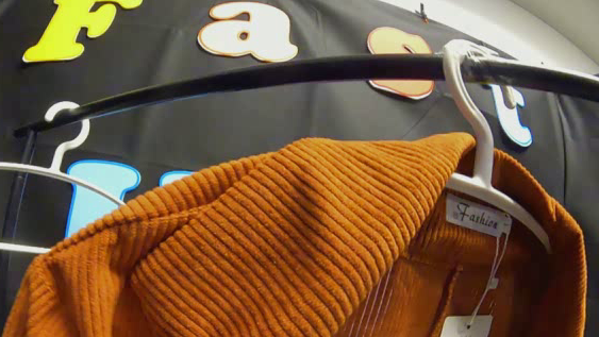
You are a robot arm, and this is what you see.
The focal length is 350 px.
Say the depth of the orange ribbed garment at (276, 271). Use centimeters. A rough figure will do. Estimated at 9 centimeters.
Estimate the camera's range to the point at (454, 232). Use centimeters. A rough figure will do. It's roughly 16 centimeters from the lens.
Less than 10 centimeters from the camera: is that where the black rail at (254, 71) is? nope
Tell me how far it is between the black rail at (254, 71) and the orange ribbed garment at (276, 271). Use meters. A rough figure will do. About 0.18 meters.
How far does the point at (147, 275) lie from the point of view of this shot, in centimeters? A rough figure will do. 9 centimeters.
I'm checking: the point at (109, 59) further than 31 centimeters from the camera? yep
